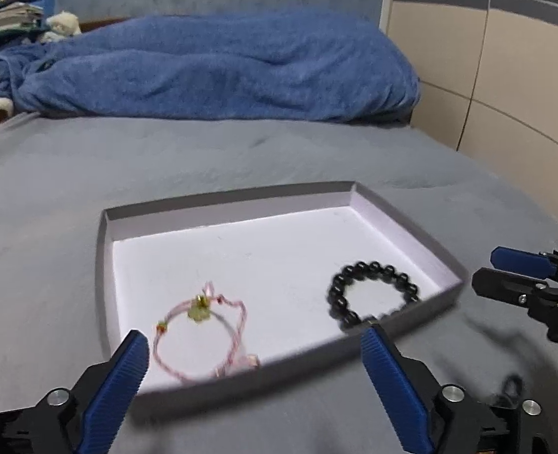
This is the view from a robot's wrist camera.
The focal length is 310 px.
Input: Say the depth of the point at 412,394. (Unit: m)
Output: Approx. 0.071 m
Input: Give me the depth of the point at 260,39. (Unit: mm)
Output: Approx. 895 mm
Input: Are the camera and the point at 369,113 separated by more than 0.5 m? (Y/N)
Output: Y
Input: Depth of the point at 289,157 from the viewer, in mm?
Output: Approx. 524 mm
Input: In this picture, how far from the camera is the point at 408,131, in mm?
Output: Approx. 905 mm
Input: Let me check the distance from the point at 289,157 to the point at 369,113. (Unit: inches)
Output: Approx. 19.8 in
